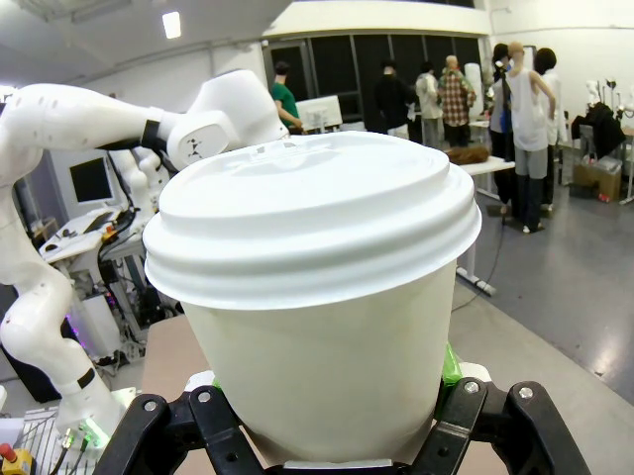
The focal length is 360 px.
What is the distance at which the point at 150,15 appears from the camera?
115.60 inches

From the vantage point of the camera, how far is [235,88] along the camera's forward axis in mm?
467

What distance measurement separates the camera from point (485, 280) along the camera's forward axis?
7.801ft

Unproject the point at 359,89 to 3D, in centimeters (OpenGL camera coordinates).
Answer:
(76.8, 283.6, -615.2)

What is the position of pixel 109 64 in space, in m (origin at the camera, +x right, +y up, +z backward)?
(-3.244, 2.823, -4.498)

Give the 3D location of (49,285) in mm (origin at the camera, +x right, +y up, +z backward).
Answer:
(-548, -83, -593)

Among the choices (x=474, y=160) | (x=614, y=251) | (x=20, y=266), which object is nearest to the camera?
(x=20, y=266)

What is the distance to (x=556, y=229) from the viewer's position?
288.3 centimetres

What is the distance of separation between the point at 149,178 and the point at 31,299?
230.6cm

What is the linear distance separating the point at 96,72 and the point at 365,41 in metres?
4.755

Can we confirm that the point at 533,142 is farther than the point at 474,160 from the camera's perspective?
Yes

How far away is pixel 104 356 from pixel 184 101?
4730 mm

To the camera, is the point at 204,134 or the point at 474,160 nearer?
the point at 204,134

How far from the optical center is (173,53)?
16.943 feet

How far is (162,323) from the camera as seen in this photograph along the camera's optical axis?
87.7 centimetres

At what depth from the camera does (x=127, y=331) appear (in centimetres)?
218.3

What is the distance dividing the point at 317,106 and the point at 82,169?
10.794 feet

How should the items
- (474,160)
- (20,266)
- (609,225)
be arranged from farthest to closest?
(609,225) → (474,160) → (20,266)

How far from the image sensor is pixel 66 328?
1.844 meters

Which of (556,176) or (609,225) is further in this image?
(556,176)

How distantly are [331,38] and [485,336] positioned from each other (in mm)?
5788

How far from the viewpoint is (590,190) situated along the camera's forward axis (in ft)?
11.536

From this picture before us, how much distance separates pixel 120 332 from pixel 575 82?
7.546m
